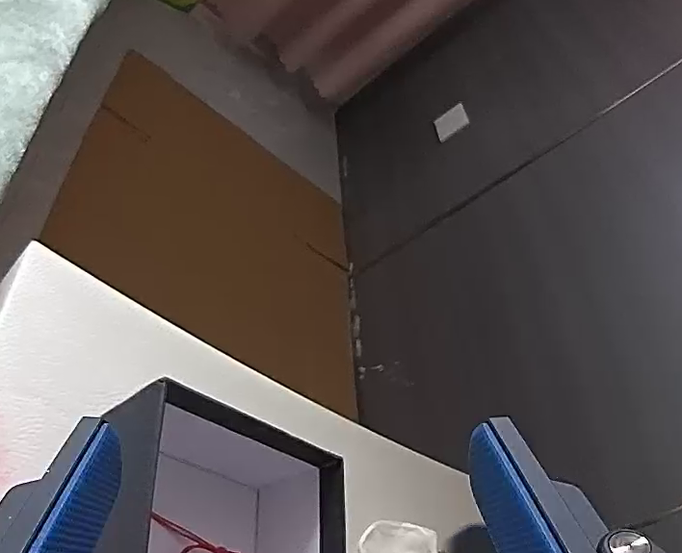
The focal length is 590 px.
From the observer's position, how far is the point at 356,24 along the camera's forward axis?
152.2 cm

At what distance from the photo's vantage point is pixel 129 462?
0.203 m

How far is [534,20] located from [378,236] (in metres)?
0.687

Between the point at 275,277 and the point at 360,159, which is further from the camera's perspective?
the point at 360,159

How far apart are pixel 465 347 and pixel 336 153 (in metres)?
0.831

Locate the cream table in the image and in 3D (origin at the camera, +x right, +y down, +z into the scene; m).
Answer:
(55,340), at (-0.129, 0.030, 0.246)

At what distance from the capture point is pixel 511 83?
130.4cm

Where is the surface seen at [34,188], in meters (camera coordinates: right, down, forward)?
(-0.464, -0.135, 0.810)

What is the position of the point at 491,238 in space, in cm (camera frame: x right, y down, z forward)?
(29.4, -7.2, 113.1)

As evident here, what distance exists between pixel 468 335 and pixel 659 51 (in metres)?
0.702

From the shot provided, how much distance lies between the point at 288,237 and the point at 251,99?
0.431 m

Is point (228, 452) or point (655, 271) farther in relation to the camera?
point (655, 271)

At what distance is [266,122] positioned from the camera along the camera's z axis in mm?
1464

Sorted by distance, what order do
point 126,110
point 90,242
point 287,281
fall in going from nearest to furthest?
point 90,242 < point 126,110 < point 287,281

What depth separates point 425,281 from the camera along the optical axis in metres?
1.207

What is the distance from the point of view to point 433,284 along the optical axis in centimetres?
118.5

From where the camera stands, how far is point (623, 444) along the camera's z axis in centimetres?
76.1

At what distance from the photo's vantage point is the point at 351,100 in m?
1.783
